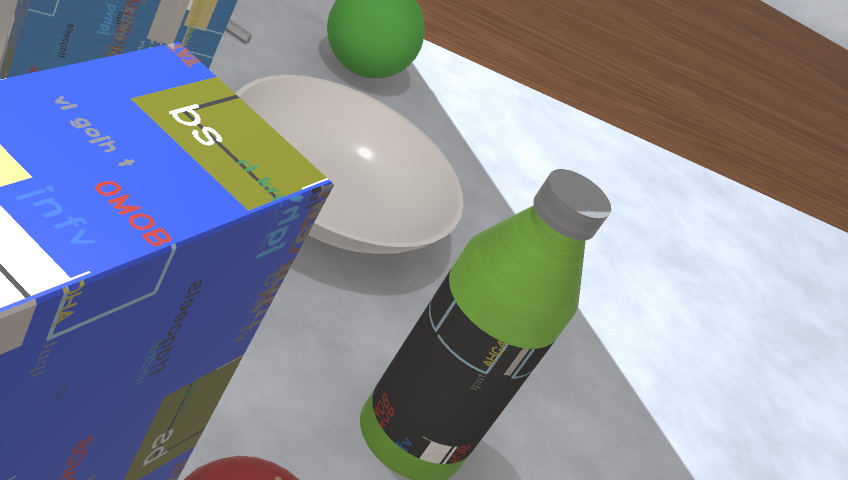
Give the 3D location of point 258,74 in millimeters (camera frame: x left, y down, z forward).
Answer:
(107, -107, 766)

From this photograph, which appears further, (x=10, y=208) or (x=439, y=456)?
(x=439, y=456)

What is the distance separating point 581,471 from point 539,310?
157 millimetres

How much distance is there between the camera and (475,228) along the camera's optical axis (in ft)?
2.451

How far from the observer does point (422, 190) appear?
0.720m

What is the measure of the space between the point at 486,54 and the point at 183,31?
192.0 cm

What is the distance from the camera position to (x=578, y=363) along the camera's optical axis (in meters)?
0.691

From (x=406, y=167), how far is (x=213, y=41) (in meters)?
0.210

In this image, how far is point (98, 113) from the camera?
10.96 inches

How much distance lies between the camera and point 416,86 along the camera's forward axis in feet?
2.782

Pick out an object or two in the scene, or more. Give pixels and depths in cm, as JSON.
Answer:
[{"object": "bottle", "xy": [484, 332], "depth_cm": 50.8}, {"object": "bowl", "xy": [362, 164], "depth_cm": 73.1}]

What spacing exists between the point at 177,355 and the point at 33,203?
0.068 metres

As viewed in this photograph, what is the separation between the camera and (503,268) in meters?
0.499

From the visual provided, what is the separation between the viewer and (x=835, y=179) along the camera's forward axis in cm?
276.5

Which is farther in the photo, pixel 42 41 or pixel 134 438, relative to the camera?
pixel 42 41

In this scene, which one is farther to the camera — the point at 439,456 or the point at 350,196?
the point at 350,196

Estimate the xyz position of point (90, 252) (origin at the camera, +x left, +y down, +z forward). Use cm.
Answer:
(6.8, 0.3, 24.4)

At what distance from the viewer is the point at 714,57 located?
9.830 feet
